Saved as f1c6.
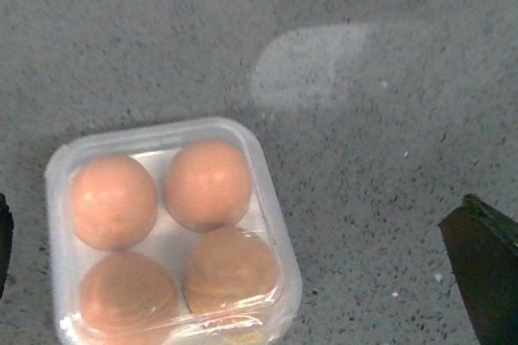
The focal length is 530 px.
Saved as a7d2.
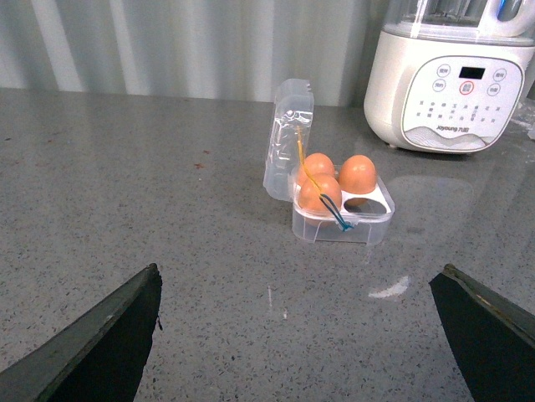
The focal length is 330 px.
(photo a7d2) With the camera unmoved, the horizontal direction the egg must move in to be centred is left.
